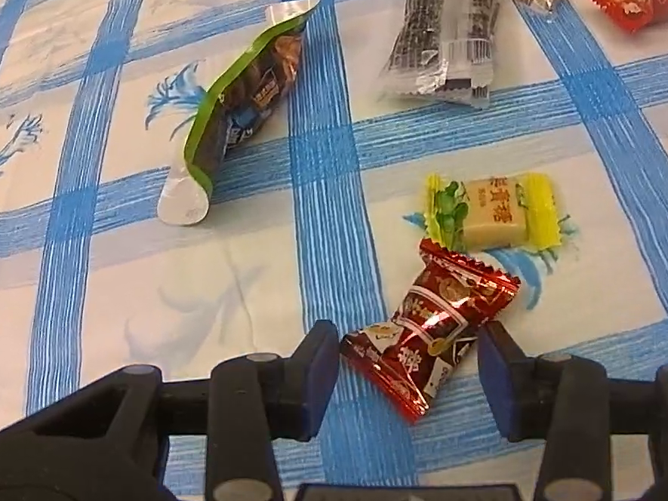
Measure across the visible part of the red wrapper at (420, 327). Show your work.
Actual size ≈ 4.7 cm
Edge pixels: (377, 384), (472, 260)
Apparent size = sqrt((472 - 377)^2 + (384 - 260)^2) = 156 px
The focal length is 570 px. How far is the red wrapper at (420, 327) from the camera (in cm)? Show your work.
Depth = focal length * actual size / apparent size = 570 * 4.7 / 156 = 17.2 cm
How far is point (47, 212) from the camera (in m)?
0.227
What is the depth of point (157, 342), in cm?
18.5
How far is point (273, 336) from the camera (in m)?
0.183
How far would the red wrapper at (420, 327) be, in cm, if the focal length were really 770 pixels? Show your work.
Depth = focal length * actual size / apparent size = 770 * 4.7 / 156 = 23.2 cm
